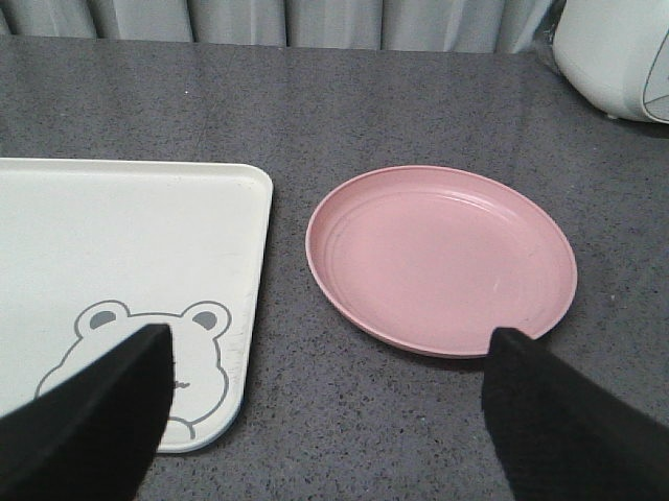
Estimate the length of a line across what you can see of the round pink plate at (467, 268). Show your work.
Actual span ≈ 19.4 cm
Edge pixels: (307, 228), (573, 295)
Apparent span = √((573 − 307)² + (295 − 228)²) = 274 px
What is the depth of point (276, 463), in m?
0.30
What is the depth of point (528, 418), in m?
0.10
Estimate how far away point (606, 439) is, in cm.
7.5
